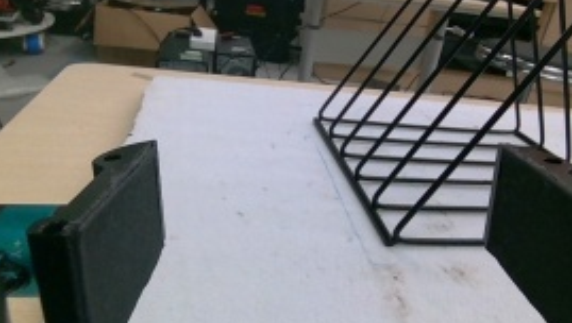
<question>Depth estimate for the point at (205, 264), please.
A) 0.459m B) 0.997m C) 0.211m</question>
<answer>C)</answer>
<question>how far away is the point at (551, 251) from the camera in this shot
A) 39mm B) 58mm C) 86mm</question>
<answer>C)</answer>
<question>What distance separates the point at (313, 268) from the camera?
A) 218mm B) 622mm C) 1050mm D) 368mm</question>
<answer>A)</answer>
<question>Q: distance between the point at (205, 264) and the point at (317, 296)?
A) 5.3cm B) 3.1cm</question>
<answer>A)</answer>
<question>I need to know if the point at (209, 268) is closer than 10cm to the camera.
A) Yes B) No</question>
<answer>B)</answer>
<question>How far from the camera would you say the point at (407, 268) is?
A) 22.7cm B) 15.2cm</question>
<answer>A)</answer>
